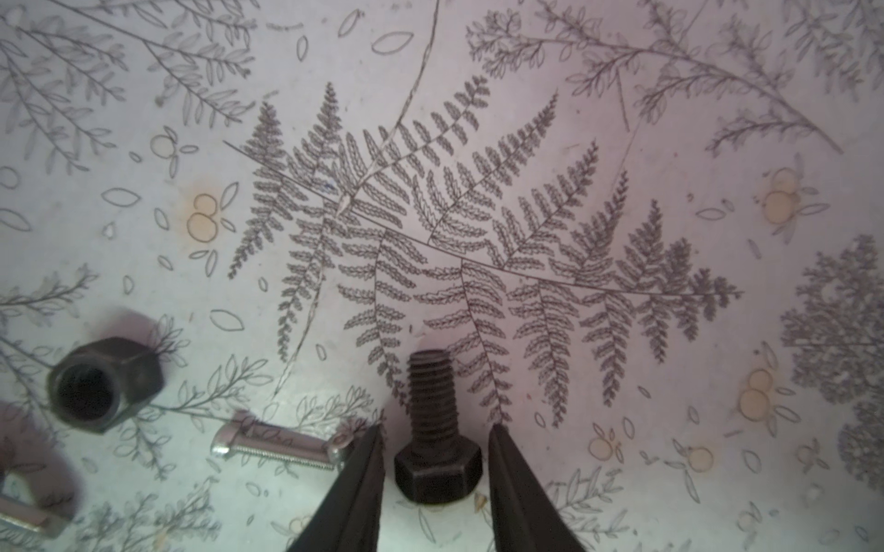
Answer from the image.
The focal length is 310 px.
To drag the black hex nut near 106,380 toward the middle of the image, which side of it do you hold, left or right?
right
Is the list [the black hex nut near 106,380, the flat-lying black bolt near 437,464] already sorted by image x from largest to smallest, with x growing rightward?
no
